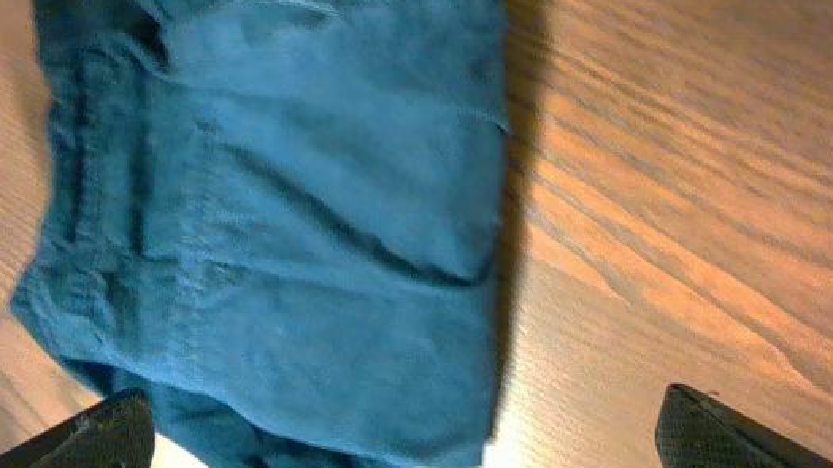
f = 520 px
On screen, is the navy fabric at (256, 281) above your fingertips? yes
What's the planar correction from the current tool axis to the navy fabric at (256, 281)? 67mm to the left, 43mm down
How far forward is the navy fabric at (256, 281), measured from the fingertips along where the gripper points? 132mm
